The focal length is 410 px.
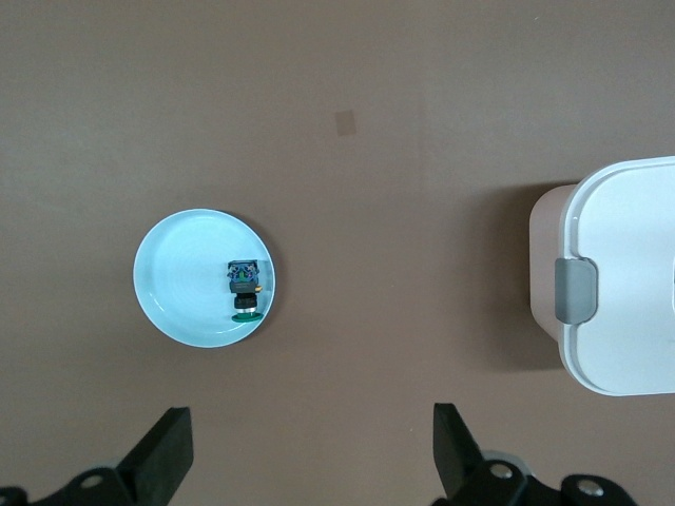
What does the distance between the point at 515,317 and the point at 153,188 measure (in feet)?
1.683

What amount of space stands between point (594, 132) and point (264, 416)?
58.4 cm

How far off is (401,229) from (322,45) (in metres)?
0.249

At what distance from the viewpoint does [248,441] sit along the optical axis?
1.928ft

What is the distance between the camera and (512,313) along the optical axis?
1.821ft

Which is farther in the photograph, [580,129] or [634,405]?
[634,405]

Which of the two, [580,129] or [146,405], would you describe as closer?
[580,129]

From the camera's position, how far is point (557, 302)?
403 mm

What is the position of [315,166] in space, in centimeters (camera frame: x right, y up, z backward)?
(-3.2, 11.7, -52.4)

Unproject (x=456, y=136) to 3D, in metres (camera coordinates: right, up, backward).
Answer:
(0.146, 0.154, -0.518)

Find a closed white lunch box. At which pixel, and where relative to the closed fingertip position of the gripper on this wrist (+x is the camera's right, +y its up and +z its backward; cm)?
(623, 278), offset (28.0, 4.2, -22.2)

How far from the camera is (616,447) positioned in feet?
1.924

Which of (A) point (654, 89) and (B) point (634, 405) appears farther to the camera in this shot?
(B) point (634, 405)

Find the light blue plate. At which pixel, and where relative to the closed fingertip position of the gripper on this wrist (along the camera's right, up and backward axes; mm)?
(180, 290), offset (-206, 18, -386)

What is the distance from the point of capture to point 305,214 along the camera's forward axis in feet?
1.755

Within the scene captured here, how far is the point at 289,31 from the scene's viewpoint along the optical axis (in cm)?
49.8

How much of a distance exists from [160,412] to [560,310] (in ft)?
1.757

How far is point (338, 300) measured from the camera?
553 millimetres

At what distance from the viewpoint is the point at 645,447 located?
1.924 feet
